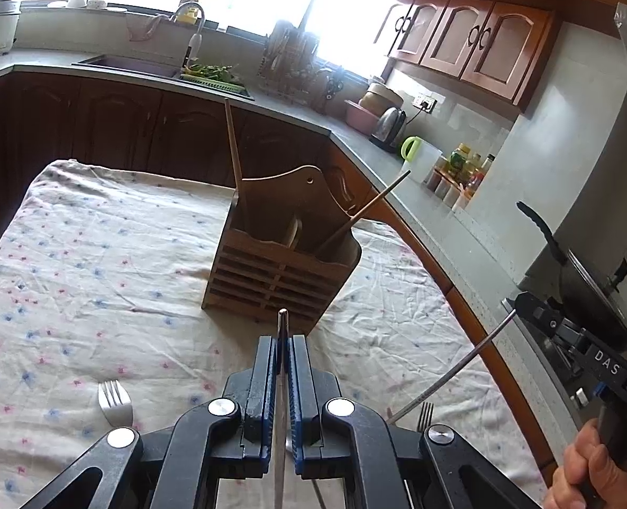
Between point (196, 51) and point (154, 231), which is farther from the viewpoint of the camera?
point (196, 51)

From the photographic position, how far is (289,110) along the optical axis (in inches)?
52.78

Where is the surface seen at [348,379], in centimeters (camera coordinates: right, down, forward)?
(4.6, 15.3, 38.1)

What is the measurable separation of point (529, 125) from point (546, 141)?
3.76 inches

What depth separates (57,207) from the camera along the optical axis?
0.37 metres

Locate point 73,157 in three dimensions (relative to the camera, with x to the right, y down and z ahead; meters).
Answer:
(-0.995, -0.423, 1.057)

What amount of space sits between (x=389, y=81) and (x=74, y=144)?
1.90 m

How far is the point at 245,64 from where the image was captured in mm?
1496

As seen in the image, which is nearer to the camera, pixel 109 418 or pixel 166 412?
pixel 109 418

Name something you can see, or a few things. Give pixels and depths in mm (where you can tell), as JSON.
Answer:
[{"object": "thin metal utensil", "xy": [279, 444]}, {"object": "bench", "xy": [93, 253], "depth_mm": 344}, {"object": "wooden holder", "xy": [278, 275], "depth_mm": 349}]

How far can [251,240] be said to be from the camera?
321mm

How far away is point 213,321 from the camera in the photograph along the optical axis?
0.36 m

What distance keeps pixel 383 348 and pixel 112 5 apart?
210.2 cm

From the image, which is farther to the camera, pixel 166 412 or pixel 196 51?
pixel 196 51

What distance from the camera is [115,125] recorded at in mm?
1052

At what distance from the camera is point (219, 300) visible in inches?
14.37

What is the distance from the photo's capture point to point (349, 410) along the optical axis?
75mm

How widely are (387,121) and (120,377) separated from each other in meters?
1.55
